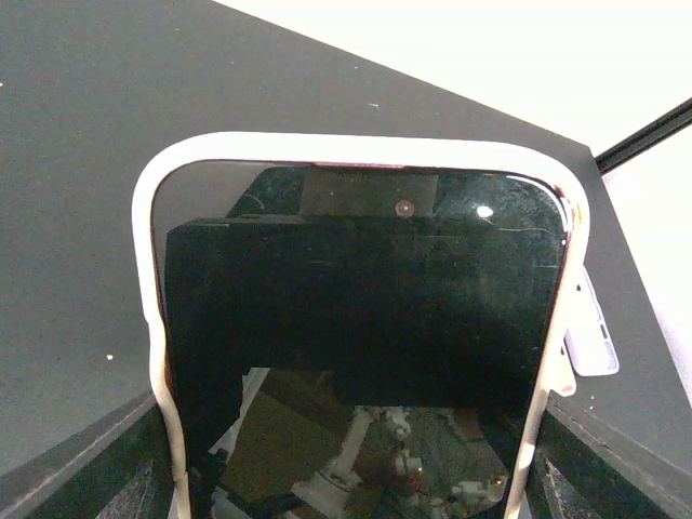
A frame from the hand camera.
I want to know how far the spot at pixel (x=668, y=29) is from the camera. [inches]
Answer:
21.8 inches
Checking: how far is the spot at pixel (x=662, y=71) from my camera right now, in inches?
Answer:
24.4 inches
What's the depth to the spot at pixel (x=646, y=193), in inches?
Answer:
29.1 inches
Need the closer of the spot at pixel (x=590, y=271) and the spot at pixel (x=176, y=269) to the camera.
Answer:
the spot at pixel (x=176, y=269)
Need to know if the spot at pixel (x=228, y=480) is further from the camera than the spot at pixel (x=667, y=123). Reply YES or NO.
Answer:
NO
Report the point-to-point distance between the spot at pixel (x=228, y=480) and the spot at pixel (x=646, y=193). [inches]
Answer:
34.2 inches
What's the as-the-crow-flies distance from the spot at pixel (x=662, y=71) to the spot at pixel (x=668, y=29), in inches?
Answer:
3.3 inches
